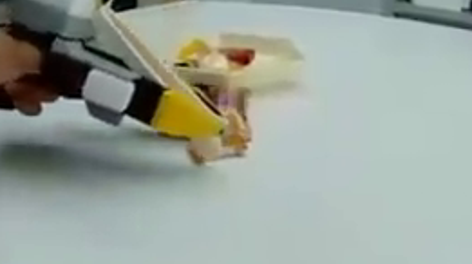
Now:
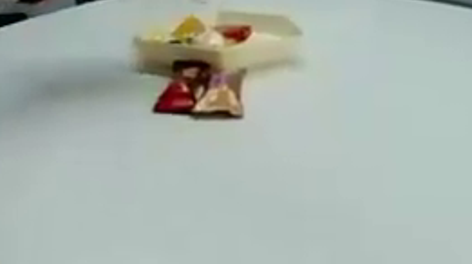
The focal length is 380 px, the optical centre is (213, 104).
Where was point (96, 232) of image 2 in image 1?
[108, 250]
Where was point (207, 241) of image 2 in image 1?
[216, 260]
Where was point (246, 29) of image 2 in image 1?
[250, 53]
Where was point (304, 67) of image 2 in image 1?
[306, 90]
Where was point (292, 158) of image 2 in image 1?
[295, 180]
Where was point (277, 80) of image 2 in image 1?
[280, 102]
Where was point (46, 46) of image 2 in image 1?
hidden
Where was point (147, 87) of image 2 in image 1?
hidden
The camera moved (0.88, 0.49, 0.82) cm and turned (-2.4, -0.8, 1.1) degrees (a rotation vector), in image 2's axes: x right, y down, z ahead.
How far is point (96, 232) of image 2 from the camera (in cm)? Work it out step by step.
Match in image 1: (108, 250)
Lens distortion: too large to triangulate
Depth by eye: about 18.4 cm
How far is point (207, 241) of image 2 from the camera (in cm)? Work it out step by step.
Match in image 1: (216, 260)
Lens distortion: too large to triangulate
Depth by eye: about 17.9 cm
